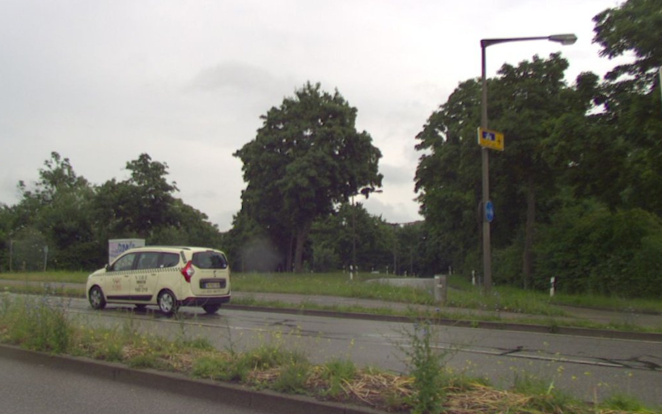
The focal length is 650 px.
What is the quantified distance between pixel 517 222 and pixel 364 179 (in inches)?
401

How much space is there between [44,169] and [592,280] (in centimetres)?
5933

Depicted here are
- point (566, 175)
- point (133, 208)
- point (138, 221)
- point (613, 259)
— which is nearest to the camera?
point (613, 259)

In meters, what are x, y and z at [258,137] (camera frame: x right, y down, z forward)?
(-5.59, -5.15, 49.96)

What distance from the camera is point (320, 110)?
47.1m

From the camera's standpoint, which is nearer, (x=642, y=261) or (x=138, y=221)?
(x=642, y=261)

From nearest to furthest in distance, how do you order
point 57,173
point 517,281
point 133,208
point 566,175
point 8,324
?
1. point 8,324
2. point 566,175
3. point 517,281
4. point 133,208
5. point 57,173

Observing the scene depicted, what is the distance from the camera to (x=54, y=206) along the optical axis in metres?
59.2

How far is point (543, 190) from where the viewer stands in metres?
42.7

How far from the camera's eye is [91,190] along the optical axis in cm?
5875

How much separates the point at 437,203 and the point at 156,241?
24858 mm

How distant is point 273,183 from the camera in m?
46.8

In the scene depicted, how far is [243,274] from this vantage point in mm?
14532

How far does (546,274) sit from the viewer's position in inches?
1345

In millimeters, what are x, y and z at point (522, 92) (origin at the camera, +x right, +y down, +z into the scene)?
(10186, -5991, 37260)

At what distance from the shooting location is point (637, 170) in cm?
2653

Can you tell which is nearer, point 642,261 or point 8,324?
point 8,324

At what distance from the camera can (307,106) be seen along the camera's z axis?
46.8 meters

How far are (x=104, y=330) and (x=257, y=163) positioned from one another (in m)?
39.4

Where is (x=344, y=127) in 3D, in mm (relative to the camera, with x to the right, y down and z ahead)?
(807, -5377, 46376)

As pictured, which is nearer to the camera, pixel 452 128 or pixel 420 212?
pixel 452 128

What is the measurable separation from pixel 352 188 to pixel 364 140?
3.22 metres

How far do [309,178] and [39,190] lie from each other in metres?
39.5
